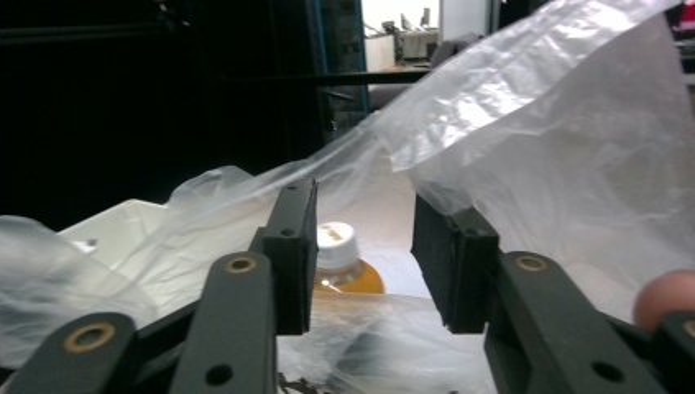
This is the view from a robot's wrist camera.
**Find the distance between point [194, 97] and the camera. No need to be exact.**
150 centimetres

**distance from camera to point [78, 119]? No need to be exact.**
112 centimetres

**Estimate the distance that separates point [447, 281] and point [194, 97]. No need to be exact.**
163 centimetres

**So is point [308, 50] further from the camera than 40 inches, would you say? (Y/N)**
Y

